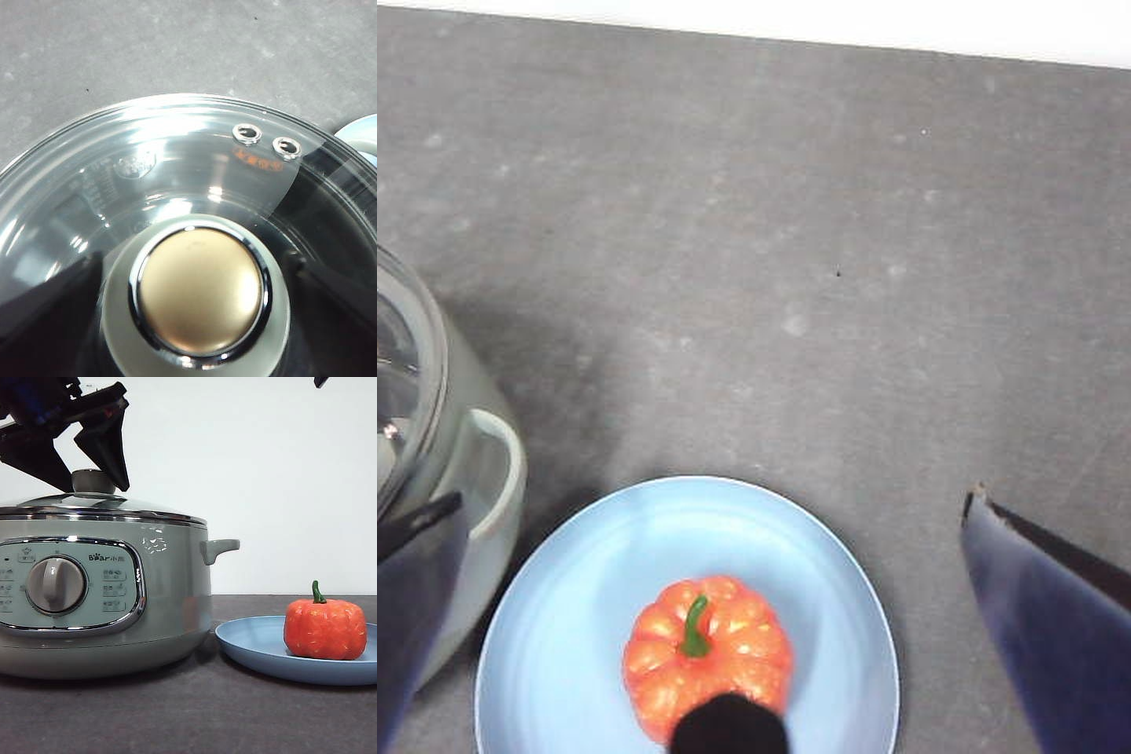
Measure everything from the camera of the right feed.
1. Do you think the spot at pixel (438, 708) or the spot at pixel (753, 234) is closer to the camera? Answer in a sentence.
That would be the spot at pixel (438, 708).
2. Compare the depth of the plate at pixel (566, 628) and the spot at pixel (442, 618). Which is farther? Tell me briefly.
The plate at pixel (566, 628).
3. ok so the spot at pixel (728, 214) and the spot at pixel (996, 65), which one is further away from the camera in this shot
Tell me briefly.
The spot at pixel (996, 65), by depth.
